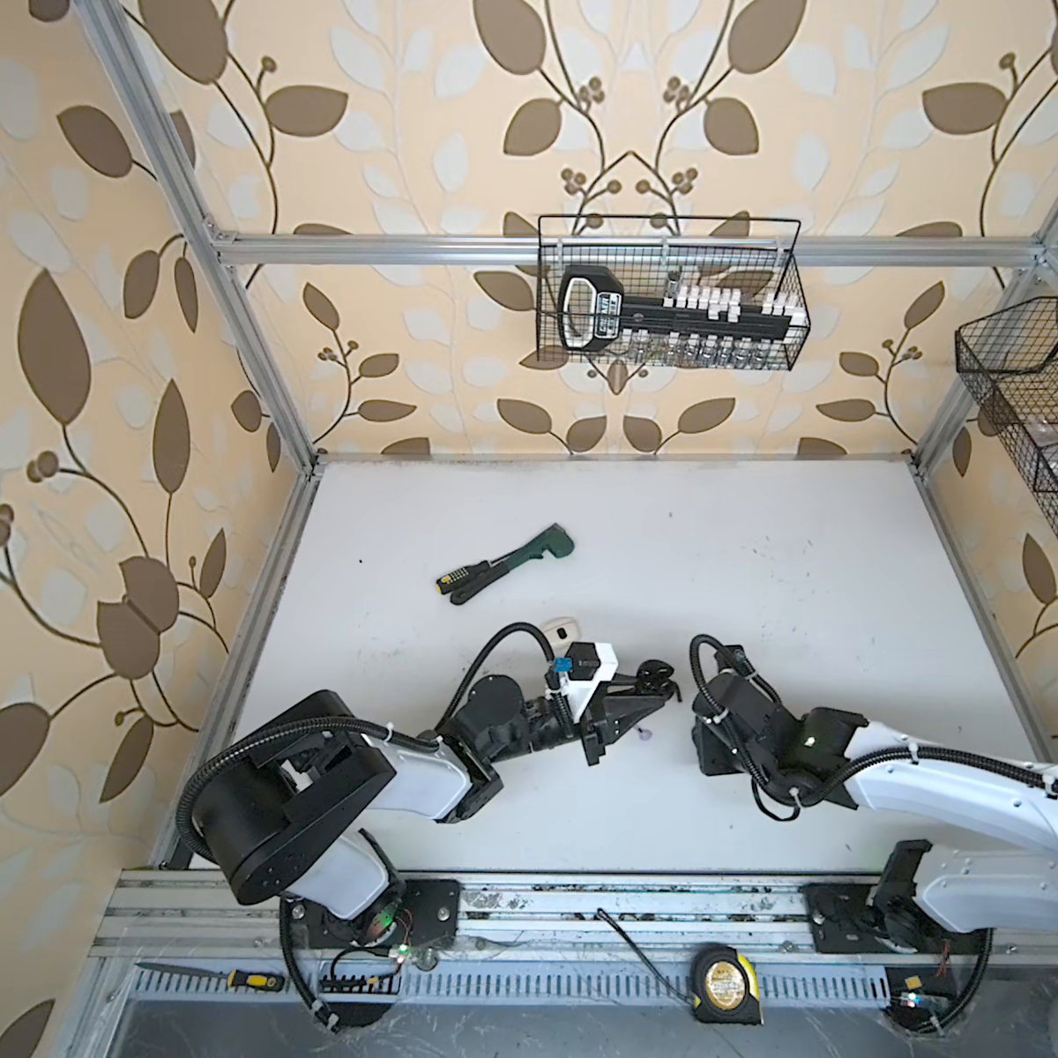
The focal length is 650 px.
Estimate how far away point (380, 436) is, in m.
1.238
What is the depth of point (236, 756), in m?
0.433
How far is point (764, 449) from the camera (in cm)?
124.4
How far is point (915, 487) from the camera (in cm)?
118.6
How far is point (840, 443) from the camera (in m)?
1.245
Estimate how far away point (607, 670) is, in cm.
66.3
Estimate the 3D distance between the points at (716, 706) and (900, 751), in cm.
16.3
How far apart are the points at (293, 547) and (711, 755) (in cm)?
77.3
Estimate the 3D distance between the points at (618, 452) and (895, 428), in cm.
51.8
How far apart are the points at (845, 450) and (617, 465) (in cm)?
44.6
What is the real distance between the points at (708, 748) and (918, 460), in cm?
79.5
